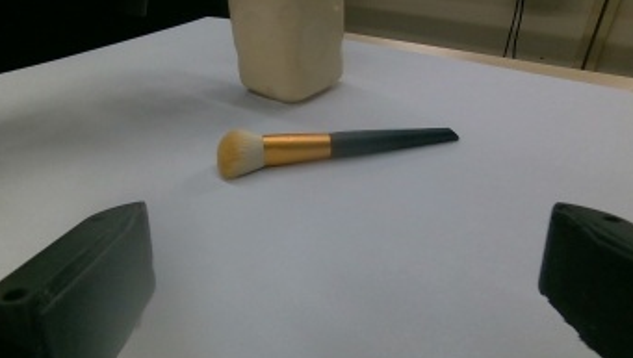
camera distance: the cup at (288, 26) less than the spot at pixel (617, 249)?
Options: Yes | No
No
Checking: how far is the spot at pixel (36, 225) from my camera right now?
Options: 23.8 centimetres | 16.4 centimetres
23.8 centimetres
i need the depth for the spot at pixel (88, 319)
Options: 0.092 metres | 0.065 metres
0.065 metres
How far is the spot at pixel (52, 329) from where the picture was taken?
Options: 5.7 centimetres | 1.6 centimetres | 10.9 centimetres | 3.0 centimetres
5.7 centimetres
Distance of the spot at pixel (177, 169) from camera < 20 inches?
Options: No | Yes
Yes
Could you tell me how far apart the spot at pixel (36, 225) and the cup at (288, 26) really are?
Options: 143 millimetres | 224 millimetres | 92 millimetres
224 millimetres
